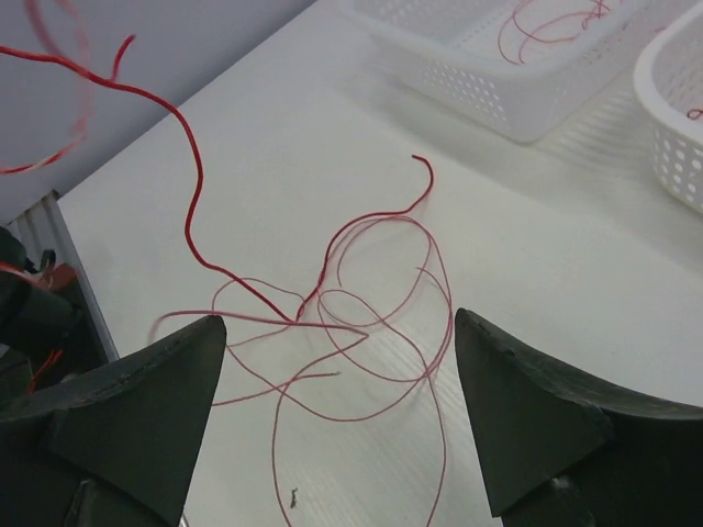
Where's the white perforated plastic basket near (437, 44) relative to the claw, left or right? Right for the white perforated plastic basket near (437, 44).
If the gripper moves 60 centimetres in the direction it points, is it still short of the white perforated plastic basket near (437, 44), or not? No
